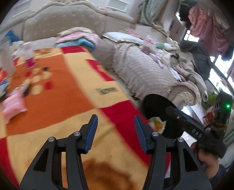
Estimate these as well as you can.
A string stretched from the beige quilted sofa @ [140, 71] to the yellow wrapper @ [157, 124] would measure 25.2 in.
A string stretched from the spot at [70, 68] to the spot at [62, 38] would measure 32.3 in.
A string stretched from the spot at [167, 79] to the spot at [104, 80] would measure 26.6 in.
